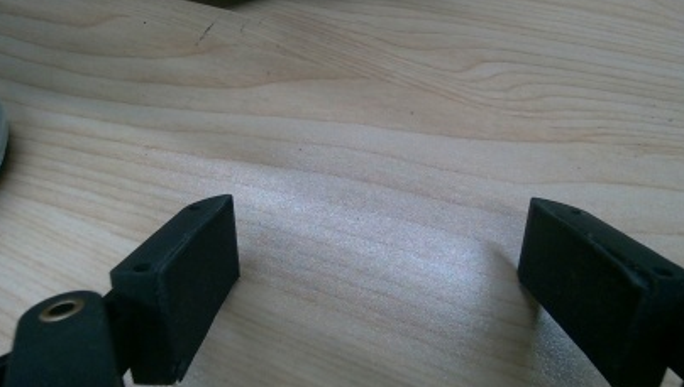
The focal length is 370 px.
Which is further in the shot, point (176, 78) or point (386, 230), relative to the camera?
point (176, 78)

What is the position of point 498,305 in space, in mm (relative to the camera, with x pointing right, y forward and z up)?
(62, 144, -44)

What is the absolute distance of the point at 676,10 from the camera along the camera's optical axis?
229 mm

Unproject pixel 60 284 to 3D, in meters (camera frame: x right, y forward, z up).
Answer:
(-0.115, 0.151, -0.038)

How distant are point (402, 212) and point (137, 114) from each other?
14.7cm

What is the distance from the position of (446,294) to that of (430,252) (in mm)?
18

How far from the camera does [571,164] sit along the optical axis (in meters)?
0.176

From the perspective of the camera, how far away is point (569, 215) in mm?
97

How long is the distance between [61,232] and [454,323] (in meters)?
0.171

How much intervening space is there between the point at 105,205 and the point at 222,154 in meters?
0.057

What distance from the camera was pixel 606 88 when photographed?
0.199 m

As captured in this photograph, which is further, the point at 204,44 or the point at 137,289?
the point at 204,44

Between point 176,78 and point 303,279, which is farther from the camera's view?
point 176,78

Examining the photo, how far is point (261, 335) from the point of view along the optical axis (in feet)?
0.421

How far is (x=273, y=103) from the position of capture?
0.653 ft

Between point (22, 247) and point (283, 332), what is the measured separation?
0.121 m

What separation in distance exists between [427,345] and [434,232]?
4.7cm

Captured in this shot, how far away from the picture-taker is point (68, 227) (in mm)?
164

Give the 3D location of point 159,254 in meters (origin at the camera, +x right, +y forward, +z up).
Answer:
(-0.038, 0.076, -0.013)

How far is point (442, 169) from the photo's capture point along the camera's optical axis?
0.580ft

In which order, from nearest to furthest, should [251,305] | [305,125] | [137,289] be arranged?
[137,289]
[251,305]
[305,125]

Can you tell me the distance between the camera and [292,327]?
0.465 ft

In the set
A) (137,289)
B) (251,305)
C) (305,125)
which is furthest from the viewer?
(305,125)
